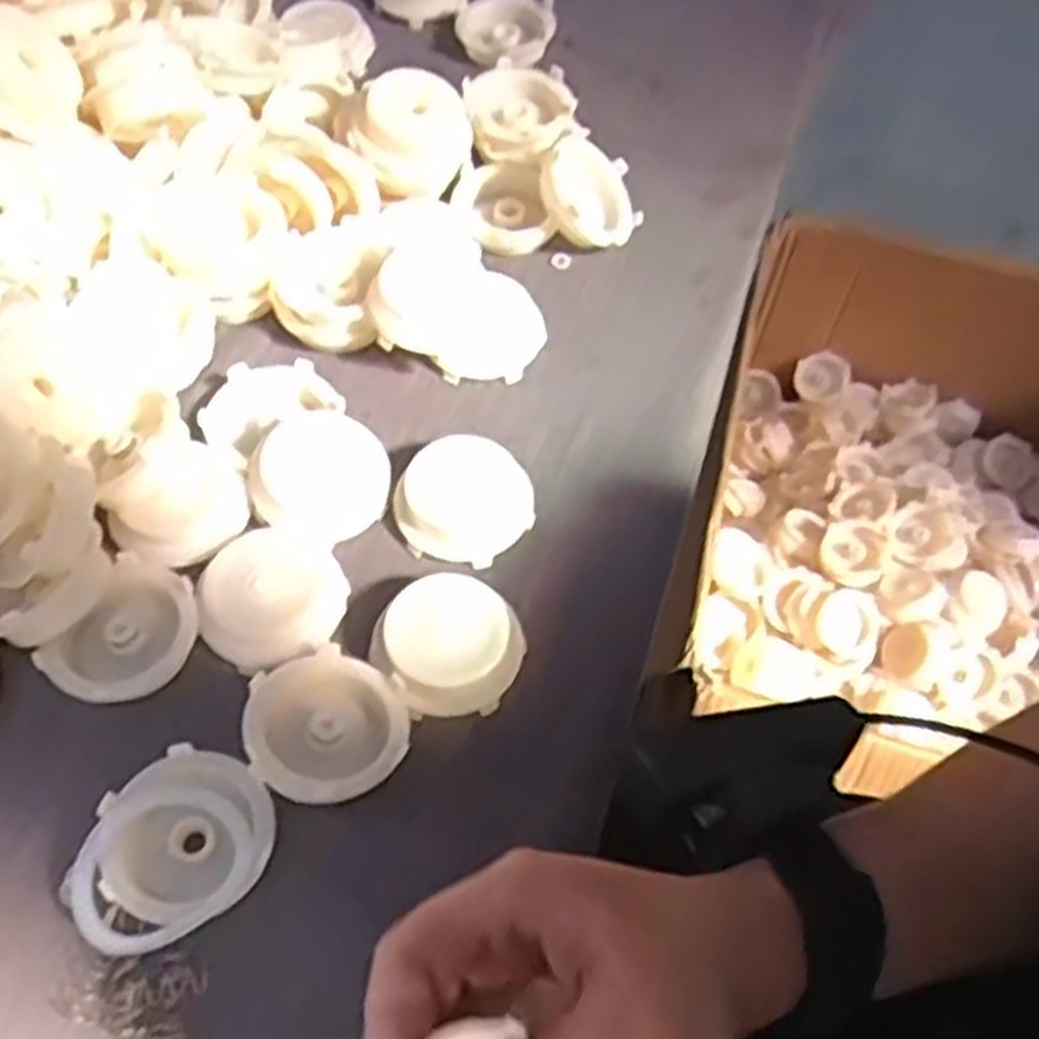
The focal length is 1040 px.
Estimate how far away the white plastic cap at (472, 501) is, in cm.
41.0
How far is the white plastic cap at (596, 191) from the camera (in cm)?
49.1
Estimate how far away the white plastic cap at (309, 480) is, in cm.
41.8
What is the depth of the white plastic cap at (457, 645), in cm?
37.7
